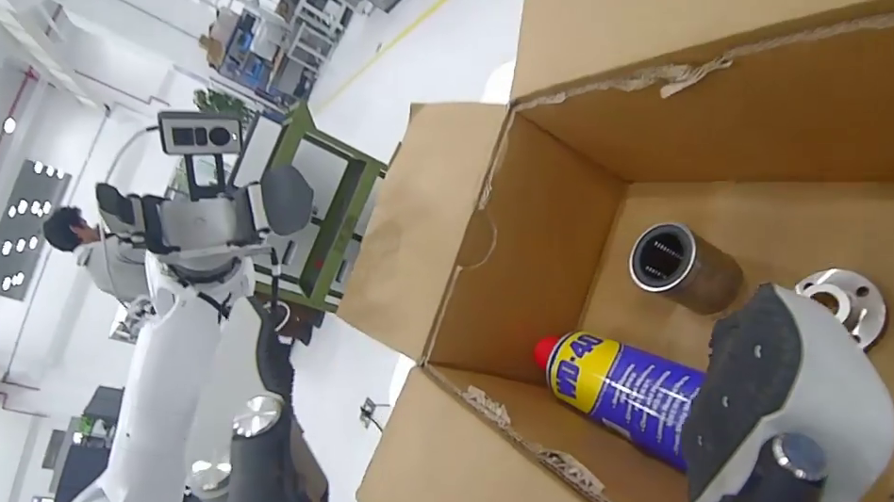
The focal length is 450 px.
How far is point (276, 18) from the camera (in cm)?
471.3
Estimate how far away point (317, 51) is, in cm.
498.9
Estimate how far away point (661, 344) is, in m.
0.376
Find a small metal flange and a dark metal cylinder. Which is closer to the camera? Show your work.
Small metal flange: at (847, 300), depth ≈ 26.6 cm
Dark metal cylinder: at (687, 266), depth ≈ 30.3 cm
Depths: 26.6 < 30.3
Answer: small metal flange
